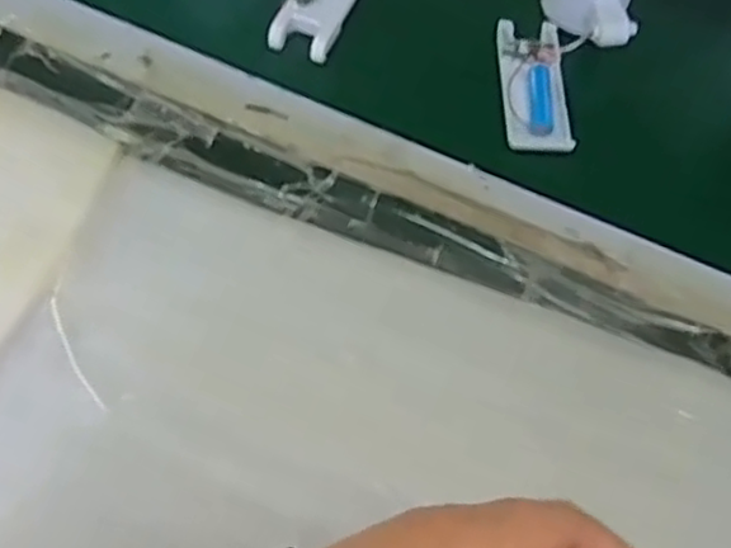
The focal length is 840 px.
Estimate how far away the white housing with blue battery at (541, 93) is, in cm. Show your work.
Edge pixels: (508, 19), (526, 152)
Actual size: about 8.6 cm
Size in the image = sqrt((526 - 508)^2 + (152 - 19)^2) = 134 px
Distance from the camera = focal length * actual size / size in the image = 840 * 8.6 / 134 = 53.9 cm
